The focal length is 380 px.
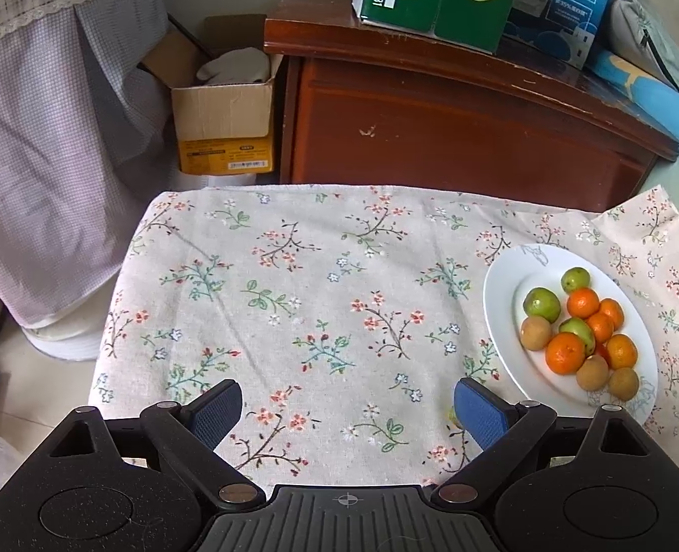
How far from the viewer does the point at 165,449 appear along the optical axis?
7.2cm

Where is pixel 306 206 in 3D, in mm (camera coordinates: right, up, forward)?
(-31, 64, 342)

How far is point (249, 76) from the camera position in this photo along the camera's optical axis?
507mm

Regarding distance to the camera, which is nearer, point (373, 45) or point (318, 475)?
point (318, 475)

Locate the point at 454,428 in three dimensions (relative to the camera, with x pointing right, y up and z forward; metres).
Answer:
(0.075, -0.099, 0.222)

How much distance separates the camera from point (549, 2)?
37.4 cm

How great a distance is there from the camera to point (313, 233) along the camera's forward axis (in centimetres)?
32.4

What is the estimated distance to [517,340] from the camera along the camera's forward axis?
0.266 meters

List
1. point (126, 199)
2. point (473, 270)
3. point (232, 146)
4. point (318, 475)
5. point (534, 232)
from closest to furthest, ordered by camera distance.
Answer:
point (318, 475)
point (473, 270)
point (534, 232)
point (126, 199)
point (232, 146)

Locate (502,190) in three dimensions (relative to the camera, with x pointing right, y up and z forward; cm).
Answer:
(18.0, 9.7, 38.1)

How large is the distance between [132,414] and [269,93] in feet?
1.205

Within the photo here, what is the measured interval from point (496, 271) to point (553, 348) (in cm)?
8.7

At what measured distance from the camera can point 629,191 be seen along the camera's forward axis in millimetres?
378

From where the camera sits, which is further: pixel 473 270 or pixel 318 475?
pixel 473 270

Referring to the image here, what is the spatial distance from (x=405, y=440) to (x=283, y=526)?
0.184 meters

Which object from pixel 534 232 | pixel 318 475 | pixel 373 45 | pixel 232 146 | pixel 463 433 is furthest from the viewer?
pixel 232 146

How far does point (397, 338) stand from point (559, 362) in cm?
12.7

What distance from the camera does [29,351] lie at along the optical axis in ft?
1.701

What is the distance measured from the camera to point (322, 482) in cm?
19.1

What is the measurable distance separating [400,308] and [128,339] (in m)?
0.201

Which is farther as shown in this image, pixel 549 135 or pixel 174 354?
pixel 549 135

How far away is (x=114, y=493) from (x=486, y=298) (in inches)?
11.04

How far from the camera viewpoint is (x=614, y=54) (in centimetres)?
41.8
